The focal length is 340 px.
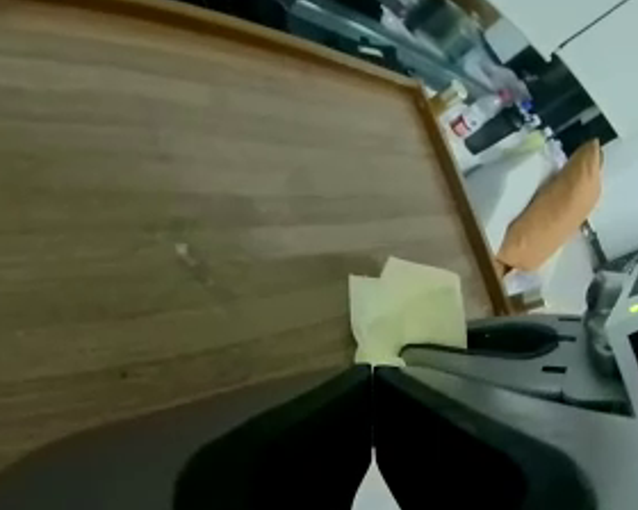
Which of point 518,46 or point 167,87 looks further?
point 518,46

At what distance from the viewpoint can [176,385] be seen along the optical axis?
0.16 meters

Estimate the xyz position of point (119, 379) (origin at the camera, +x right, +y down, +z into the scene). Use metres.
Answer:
(-0.089, 0.057, 0.144)

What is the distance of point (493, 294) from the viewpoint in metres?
0.30

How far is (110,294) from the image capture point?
15.2 centimetres

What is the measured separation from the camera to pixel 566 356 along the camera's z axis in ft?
0.49

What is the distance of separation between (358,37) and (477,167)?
57.4 cm

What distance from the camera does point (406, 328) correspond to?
21.1 cm

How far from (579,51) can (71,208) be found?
52.38 inches

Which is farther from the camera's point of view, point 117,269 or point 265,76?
point 265,76

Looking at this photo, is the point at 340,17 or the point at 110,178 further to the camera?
the point at 340,17

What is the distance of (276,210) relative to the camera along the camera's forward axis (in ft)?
0.70

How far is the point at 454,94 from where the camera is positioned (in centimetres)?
31.9

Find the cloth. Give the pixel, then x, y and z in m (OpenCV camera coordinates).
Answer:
(411, 310), at (0.057, 0.036, 0.212)

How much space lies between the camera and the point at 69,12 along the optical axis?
16.0cm

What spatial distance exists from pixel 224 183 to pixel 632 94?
6.355 feet

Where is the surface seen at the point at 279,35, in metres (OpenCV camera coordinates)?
(-0.036, -0.173, 0.239)

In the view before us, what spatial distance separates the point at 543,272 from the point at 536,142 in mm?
543
